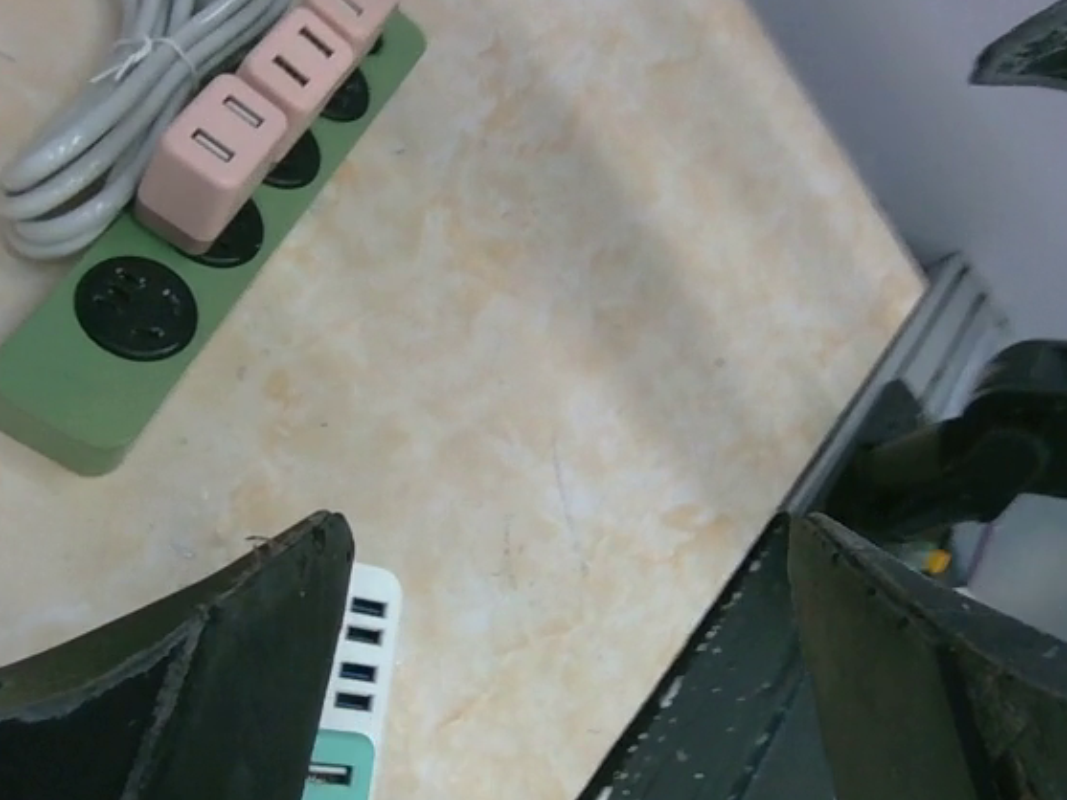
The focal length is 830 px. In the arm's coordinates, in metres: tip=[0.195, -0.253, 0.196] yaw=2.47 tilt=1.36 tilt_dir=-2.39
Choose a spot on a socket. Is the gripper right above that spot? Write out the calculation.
Socket: at (71, 399)
Spot straight below the gripper: (267, 668)
Error right in the picture ≈ -0.080 m
Error up in the picture ≈ 0.068 m
Picture right, in the arm's axes = (cos(yaw), sin(yaw)) = (cos(2.47), sin(2.47)) = (-0.783, 0.622)
Picture up, in the arm's axes = (-sin(yaw), cos(yaw)) = (-0.622, -0.783)
Move = error right × picture right + error up × picture up = -0.080 × (-0.783, 0.622) + 0.068 × (-0.622, -0.783) = (0.020, -0.103) m
Goal = tip + move = (0.195, -0.253) + (0.020, -0.103) = (0.215, -0.356) m
Distance to move = √(0.020² + (-0.103)²) = 0.105 m
Lined up (within 0.02 m)? 0.105 ≥ 0.02, so no
